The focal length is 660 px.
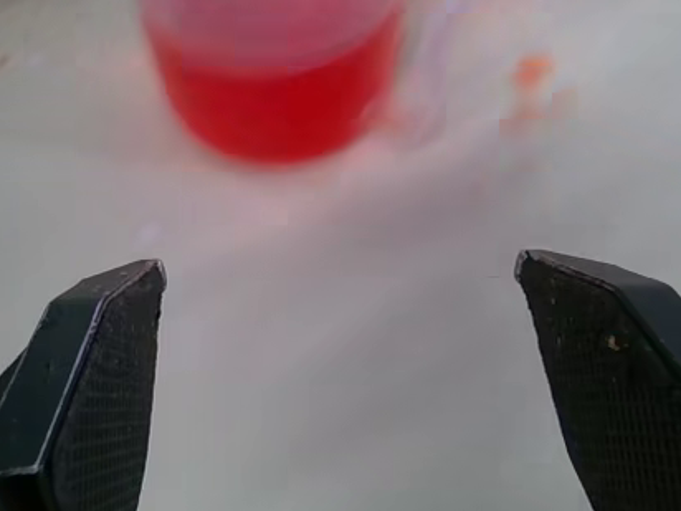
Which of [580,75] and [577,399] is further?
[580,75]

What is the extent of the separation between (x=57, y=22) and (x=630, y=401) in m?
0.264

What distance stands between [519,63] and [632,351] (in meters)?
0.208

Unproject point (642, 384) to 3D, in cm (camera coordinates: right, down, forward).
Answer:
(3.2, 1.4, 7.2)

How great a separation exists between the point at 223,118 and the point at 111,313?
148 mm

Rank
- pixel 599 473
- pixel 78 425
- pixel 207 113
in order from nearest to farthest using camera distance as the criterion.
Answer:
pixel 78 425, pixel 599 473, pixel 207 113

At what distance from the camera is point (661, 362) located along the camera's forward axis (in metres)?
0.069

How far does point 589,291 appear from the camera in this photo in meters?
0.083

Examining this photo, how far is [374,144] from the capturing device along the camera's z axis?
0.777ft

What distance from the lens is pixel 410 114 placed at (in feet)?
0.803

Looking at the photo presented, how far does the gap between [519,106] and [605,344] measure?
18.6cm

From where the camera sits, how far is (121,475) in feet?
0.237

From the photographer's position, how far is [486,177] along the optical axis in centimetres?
23.2

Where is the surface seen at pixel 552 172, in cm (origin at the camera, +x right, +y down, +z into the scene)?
(7.3, -2.9, 23.5)

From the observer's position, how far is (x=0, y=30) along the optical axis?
0.257 metres

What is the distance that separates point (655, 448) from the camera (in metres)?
0.070

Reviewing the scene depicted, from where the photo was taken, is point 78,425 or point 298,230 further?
point 298,230
